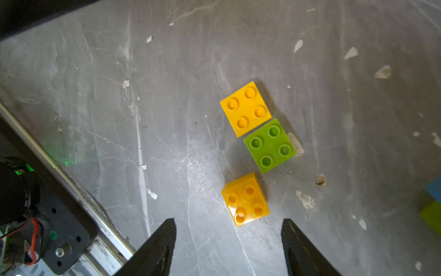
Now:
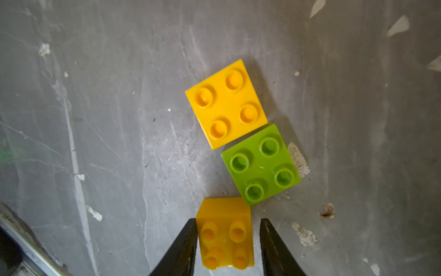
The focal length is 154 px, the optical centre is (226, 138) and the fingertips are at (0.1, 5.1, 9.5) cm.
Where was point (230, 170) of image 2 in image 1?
[249, 148]
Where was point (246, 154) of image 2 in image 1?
[260, 137]
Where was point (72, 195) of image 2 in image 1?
[136, 181]
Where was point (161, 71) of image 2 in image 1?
[200, 92]
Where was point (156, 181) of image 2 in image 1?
[197, 166]
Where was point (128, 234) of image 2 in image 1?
[175, 208]
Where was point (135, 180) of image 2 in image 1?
[182, 166]
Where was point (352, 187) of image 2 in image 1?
[336, 161]
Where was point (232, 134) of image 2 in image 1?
[250, 125]
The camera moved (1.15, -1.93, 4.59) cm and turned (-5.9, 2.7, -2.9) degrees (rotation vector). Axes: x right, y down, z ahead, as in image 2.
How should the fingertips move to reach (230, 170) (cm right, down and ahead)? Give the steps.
Match in image 1: (249, 148)
Lens distortion: small
Corrected for the turn = (249, 148) rotated by (5.9, -2.7, 2.9) degrees = (241, 133)
Disparity in y = 133 - 170 = -37 px
Pixels from centre = 133 - 138 = -5 px
Depth = (focal length × move down - pixels from centre × move ahead) / disparity = (154 × (-1.93) - (-5) × 4.59) / (-37) = (-297.22 - (-22.95)) / (-37) = -274.27 / (-37) = 7.4 cm
Right of the camera = (x - centre x) × depth / focal length = (230 - 226) × 7.4 / 154 = 0.2 cm
Down from the camera = (y - centre y) × depth / focal length = (170 - 138) × 7.4 / 154 = 1.5 cm
Offset = (right, down, depth) - fingertips = (0.2, 1.5, 7.4) - (0.1, 5.1, 9.5) = (0.1, -3.6, -2.1) cm
Is that point where the fingertips would close? no
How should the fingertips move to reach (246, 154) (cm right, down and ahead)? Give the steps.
Match in image 1: (260, 137)
Lens distortion: small
Corrected for the turn = (260, 137) rotated by (5.9, -2.7, 2.9) degrees = (253, 123)
Disparity in y = 123 - 154 = -31 px
Pixels from centre = 123 - 138 = -15 px
Depth = (focal length × move down - pixels from centre × move ahead) / disparity = (154 × (-1.93) - (-15) × 4.59) / (-31) = (-297.22 - (-68.85)) / (-31) = -228.37 / (-31) = 7.4 cm
Right of the camera = (x - centre x) × depth / focal length = (246 - 226) × 7.4 / 154 = 1.0 cm
Down from the camera = (y - centre y) × depth / focal length = (154 - 138) × 7.4 / 154 = 0.8 cm
Offset = (right, down, depth) - fingertips = (1.0, 0.8, 7.4) - (0.1, 5.1, 9.5) = (0.9, -4.3, -2.1) cm
Is that point where the fingertips would close? no
